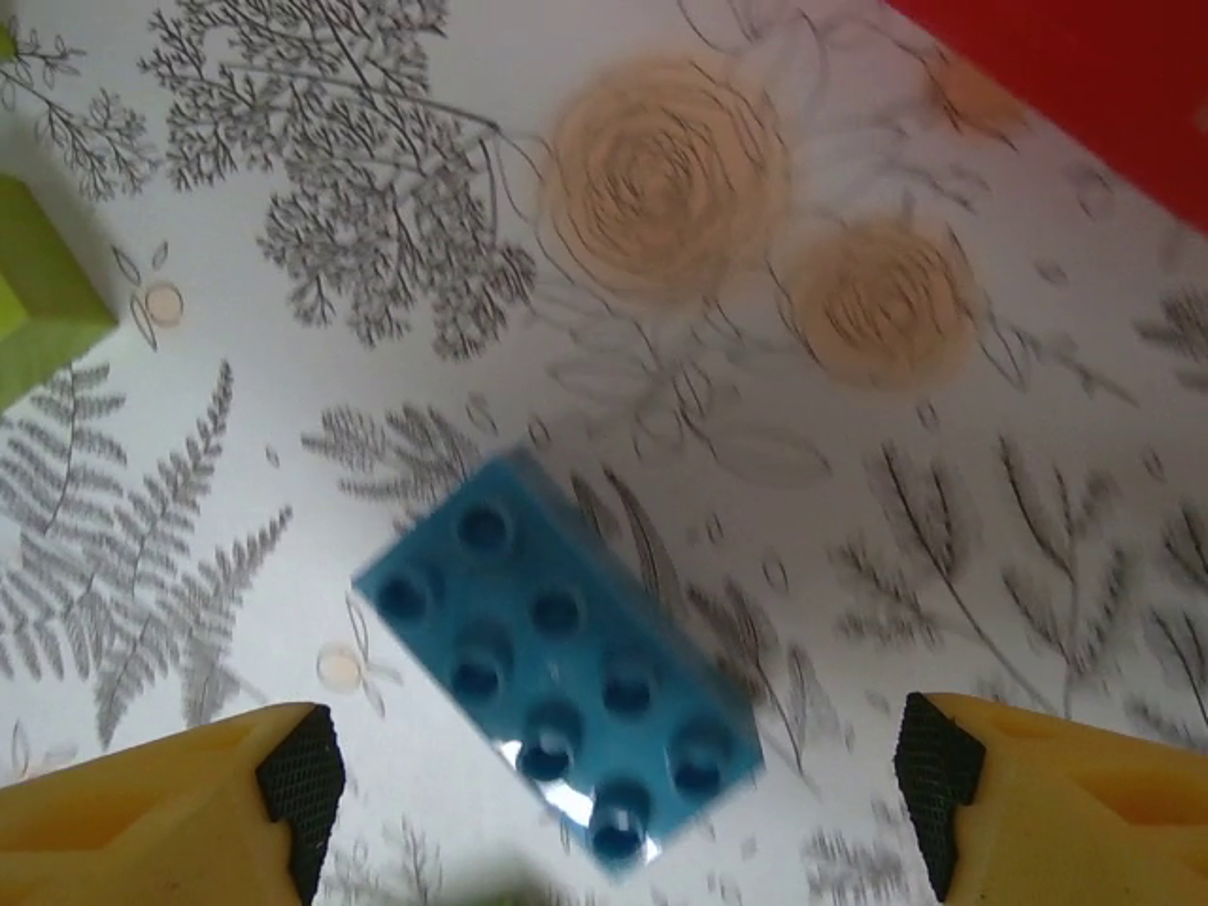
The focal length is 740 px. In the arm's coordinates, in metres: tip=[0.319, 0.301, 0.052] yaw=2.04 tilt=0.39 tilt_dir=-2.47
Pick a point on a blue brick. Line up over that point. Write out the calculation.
Blue brick: at (521, 614)
Going straight down, the gripper lands at: (625, 686)
Offset right in the picture ≈ -0.016 m
Offset up in the picture ≈ 0.011 m
Picture right, in the arm's axes = (cos(yaw), sin(yaw)) = (cos(2.04), sin(2.04)) = (-0.452, 0.892)
Picture up, in the arm's axes = (-sin(yaw), cos(yaw)) = (-0.892, -0.452)
Move = offset right × picture right + offset up × picture up = -0.016 × (-0.452, 0.892) + 0.011 × (-0.892, -0.452) = (-0.003, -0.019) m
New position = tip + move = (0.319, 0.301) + (-0.003, -0.019) = (0.316, 0.282) m
Distance to move = √((-0.003)² + (-0.019)²) = 0.019 m
Already lined up (within 0.02 m)? 0.019 < 0.02, so yes
